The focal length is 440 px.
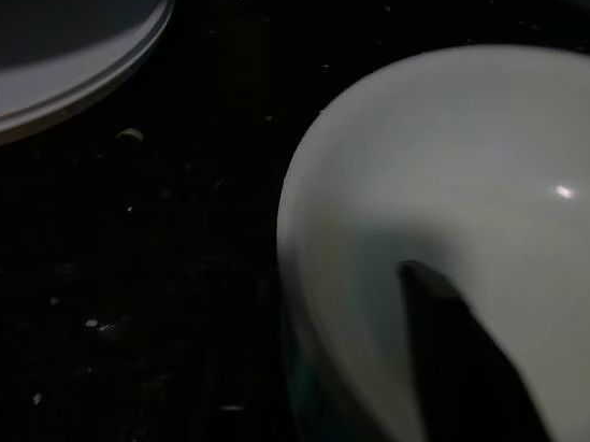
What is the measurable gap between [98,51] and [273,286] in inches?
7.07

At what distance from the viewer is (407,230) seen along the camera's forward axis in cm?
14.3

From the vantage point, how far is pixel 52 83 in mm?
205

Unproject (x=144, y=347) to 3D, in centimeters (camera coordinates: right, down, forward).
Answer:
(-5.1, 4.3, 14.7)

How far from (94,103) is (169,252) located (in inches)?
3.87

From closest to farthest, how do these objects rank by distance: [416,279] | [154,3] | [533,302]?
[416,279]
[533,302]
[154,3]

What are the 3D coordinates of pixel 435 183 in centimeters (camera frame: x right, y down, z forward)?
(5.1, -1.4, 15.7)

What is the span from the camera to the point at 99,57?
0.702 feet

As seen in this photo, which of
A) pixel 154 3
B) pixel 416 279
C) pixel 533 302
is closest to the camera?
pixel 416 279

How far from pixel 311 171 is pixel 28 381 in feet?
0.371

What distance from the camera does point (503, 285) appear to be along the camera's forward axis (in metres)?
0.140

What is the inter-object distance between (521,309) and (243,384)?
0.343 feet

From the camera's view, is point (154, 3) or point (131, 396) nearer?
point (131, 396)

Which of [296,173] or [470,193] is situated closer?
[296,173]

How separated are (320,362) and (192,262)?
9.2 centimetres

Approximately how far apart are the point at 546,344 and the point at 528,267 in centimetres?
2.7

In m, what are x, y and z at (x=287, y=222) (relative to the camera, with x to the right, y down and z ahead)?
(-0.002, 0.000, 0.105)

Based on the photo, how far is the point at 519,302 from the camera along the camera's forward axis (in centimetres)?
13.7

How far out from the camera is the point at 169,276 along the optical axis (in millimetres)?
164

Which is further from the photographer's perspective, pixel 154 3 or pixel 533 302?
pixel 154 3

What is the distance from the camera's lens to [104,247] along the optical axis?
0.170 meters

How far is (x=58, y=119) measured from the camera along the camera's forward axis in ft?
0.680

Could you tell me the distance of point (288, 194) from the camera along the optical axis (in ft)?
0.376
